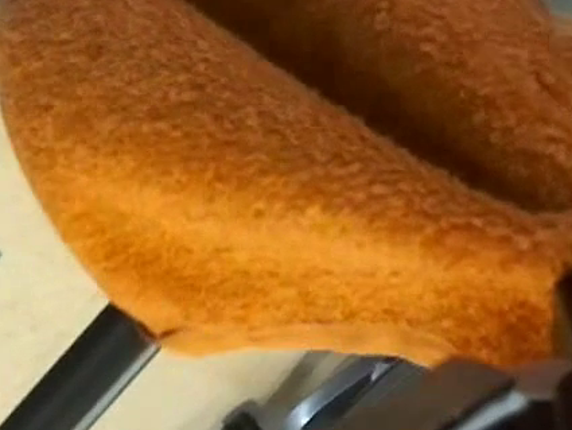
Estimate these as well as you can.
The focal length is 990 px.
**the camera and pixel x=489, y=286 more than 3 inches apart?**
Yep.

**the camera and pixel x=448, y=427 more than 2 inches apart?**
Yep.

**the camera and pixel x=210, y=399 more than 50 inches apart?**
Yep.

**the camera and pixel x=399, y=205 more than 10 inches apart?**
Nope.

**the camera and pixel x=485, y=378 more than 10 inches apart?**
Nope.

